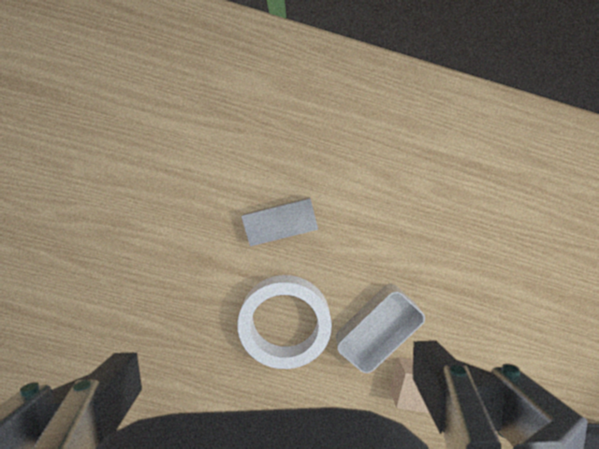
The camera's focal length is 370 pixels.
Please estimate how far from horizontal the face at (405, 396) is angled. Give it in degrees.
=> 1
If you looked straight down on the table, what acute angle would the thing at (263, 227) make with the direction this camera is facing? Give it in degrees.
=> 77
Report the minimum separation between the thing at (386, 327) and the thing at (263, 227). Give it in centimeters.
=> 10
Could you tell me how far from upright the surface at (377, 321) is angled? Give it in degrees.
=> 90
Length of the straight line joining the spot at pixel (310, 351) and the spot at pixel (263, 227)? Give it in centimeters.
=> 15
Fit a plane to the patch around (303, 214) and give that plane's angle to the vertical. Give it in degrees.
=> 90
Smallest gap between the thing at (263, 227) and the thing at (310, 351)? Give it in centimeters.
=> 4
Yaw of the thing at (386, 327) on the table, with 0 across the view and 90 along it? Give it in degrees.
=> 47
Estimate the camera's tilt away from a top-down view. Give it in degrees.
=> 12
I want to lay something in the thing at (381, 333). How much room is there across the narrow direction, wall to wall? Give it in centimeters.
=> 5
